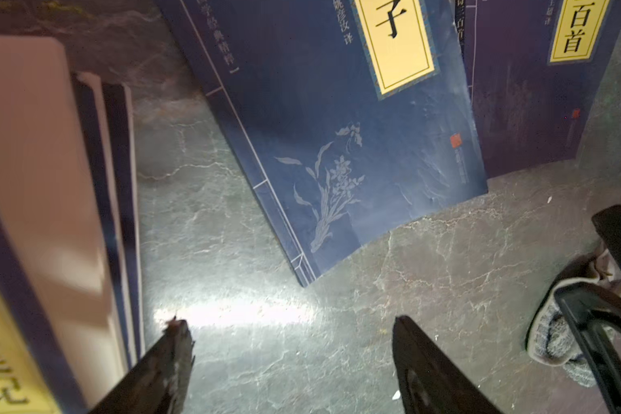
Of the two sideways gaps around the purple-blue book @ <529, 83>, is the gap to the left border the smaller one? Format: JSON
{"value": "no"}
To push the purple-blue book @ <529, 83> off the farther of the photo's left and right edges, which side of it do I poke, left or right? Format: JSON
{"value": "right"}
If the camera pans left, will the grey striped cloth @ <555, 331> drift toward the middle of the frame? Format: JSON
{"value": "no"}
